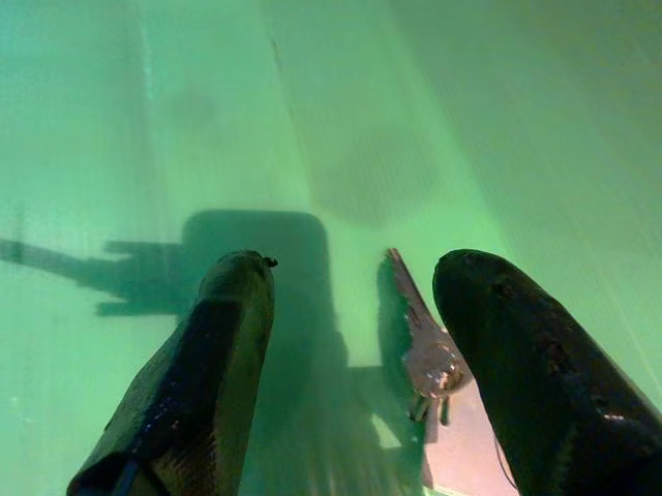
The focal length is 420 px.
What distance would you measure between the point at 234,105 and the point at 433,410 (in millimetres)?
123

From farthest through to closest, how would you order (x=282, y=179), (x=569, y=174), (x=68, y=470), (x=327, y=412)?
(x=569, y=174) > (x=282, y=179) > (x=327, y=412) > (x=68, y=470)

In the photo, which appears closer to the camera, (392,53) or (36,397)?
(36,397)

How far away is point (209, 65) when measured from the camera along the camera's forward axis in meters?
0.157

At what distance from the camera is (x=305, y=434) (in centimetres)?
11.4

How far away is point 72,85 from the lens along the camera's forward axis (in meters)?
0.139

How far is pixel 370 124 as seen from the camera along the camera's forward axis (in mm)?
166

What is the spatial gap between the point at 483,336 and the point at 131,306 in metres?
0.092

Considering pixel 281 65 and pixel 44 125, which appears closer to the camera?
pixel 44 125

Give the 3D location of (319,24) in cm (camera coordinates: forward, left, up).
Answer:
(18.3, 0.7, 9.7)

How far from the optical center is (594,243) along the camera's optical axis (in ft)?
0.561

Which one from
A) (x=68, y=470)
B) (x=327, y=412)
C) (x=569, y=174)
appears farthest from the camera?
(x=569, y=174)

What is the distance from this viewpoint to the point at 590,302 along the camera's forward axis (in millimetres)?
158

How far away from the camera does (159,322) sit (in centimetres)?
11.7

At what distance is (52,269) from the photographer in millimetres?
114

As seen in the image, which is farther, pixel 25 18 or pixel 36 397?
pixel 25 18

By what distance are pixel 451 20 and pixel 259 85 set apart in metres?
0.113

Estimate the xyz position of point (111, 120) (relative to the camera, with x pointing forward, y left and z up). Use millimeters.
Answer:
(138, 74, 41)

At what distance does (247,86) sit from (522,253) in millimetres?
122

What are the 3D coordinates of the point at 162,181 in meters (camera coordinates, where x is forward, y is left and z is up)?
(0.133, 0.055, 0.020)

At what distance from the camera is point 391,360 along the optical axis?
12.8 cm

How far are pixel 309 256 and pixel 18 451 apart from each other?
3.45 inches
